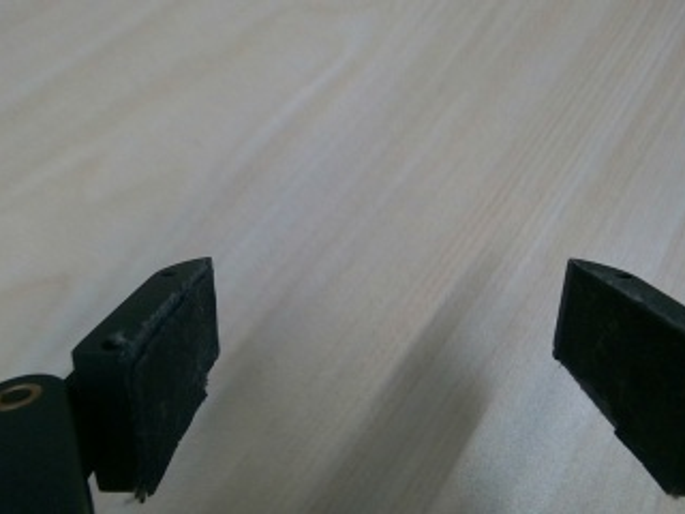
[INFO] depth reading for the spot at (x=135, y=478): 67mm.
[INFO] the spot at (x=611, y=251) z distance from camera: 145mm.
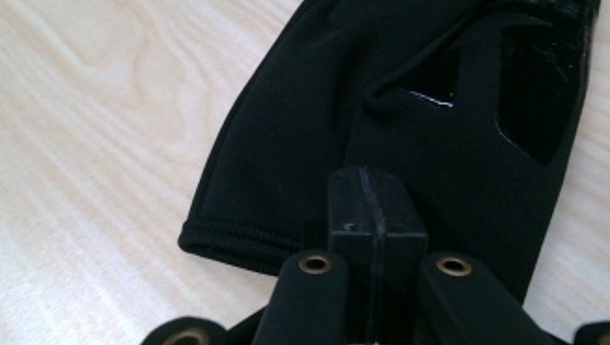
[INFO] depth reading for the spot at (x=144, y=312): 116mm.
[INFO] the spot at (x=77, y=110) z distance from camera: 150mm.
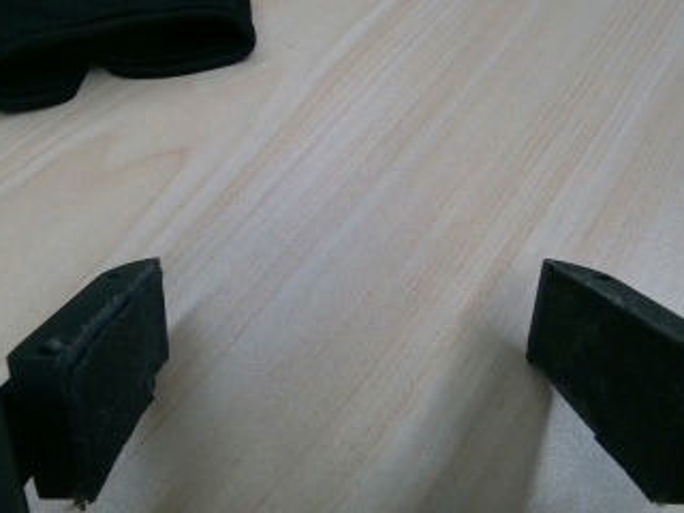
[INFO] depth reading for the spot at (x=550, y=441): 100mm.
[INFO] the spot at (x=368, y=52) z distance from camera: 152mm.
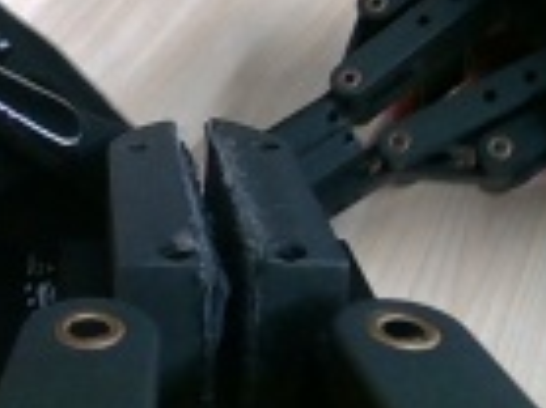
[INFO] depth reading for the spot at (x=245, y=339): 82mm.
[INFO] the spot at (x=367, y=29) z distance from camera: 229mm.
